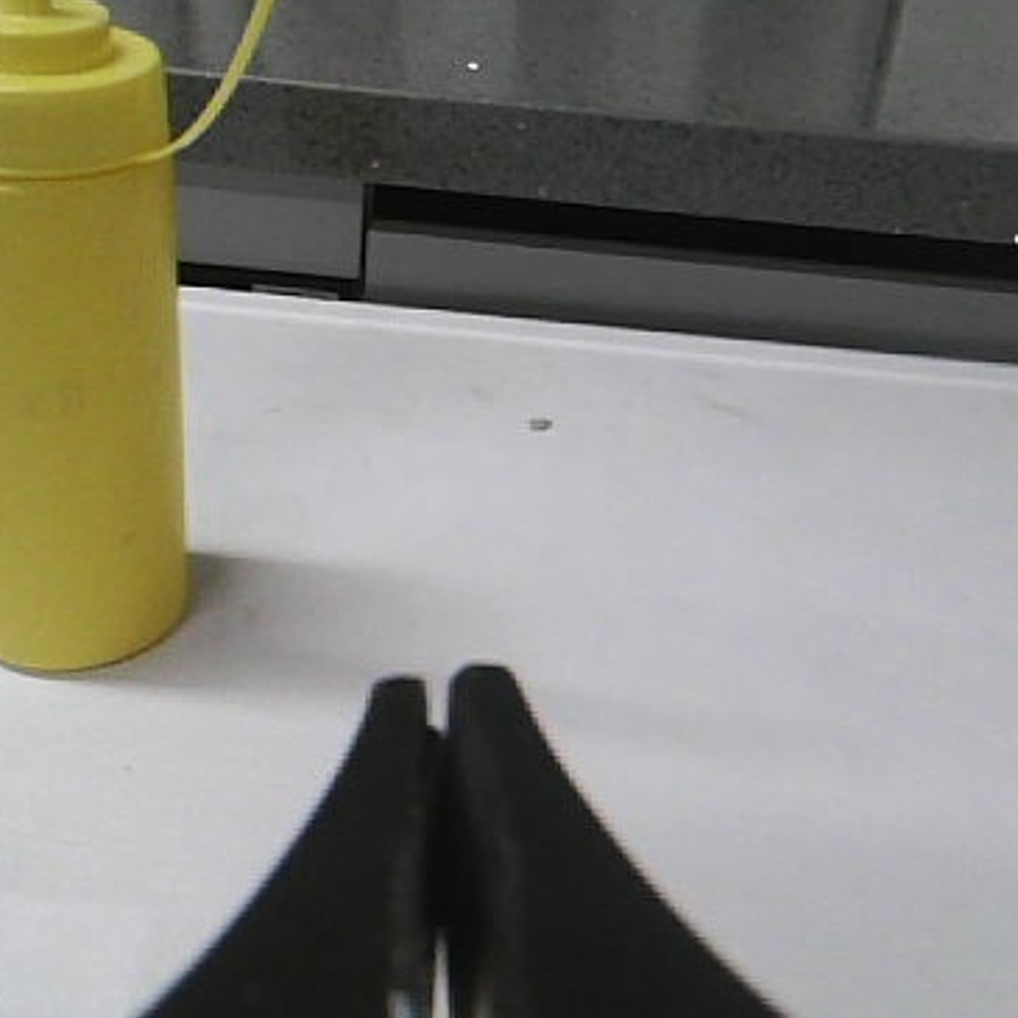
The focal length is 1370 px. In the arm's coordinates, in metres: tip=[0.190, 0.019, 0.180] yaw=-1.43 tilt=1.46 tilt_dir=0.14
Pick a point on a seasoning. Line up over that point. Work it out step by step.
Seasoning: pixel (57, 383)
Where the gripper would land: below the picture
Gap right in the picture ≈ -0.093 m
Gap up in the picture ≈ 0.201 m
Picture right, in the arm's axes = (cos(yaw), sin(yaw)) = (cos(-1.43), sin(-1.43)) = (0.140, -0.990)
Picture up, in the arm's axes = (-sin(yaw), cos(yaw)) = (0.990, 0.140)
Move = gap right × picture right + gap up × picture up = -0.093 × (0.140, -0.990) + 0.201 × (0.990, 0.140) = (0.186, 0.120) m
Target = tip + move = (0.190, 0.019) + (0.186, 0.120) = (0.376, 0.139) m
Distance to move = √(0.186² + 0.120²) = 0.221 m
Lined up to begin with (within 0.02 m)? 0.221 ≥ 0.02, so no
